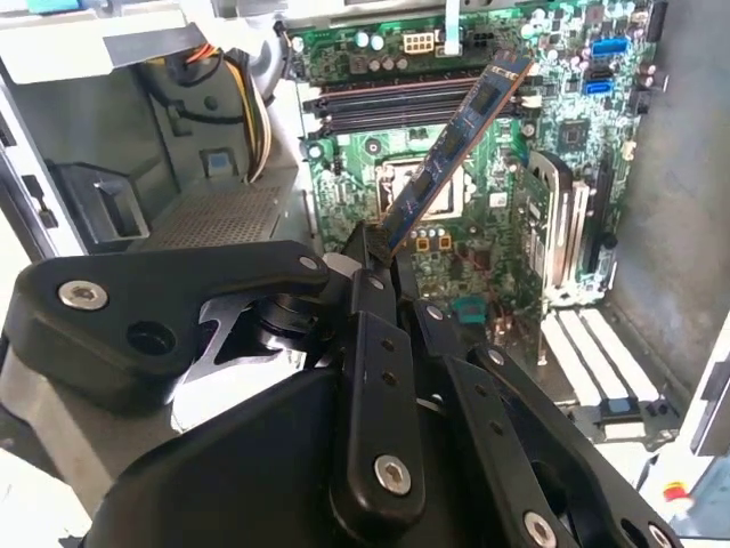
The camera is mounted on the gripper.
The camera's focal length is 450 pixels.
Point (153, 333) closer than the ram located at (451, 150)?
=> yes
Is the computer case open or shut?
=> The computer case is open.
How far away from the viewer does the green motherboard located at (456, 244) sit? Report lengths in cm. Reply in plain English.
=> Its depth is about 37.8 centimetres.
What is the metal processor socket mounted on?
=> Motherboard
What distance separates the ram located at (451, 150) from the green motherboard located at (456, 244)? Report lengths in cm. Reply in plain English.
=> 23.9 centimetres or so.
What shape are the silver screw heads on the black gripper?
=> Round
